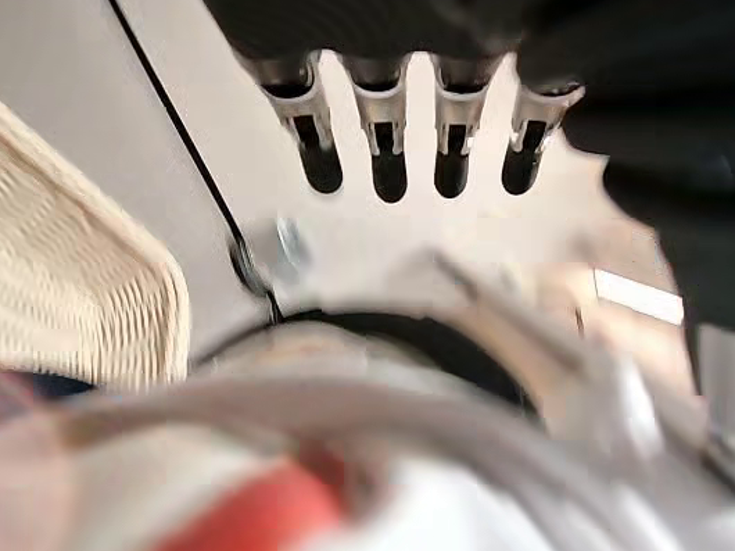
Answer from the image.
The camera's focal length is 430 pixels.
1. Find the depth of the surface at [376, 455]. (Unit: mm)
The camera is 99mm from the surface at [376, 455].
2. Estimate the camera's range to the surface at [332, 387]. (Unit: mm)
That's 118mm.
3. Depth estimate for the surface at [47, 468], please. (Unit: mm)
About 100mm from the camera.
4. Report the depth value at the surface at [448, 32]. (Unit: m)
About 0.069m from the camera.
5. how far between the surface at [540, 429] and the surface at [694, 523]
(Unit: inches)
Close to 1.8in.
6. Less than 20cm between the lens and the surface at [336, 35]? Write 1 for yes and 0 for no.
1
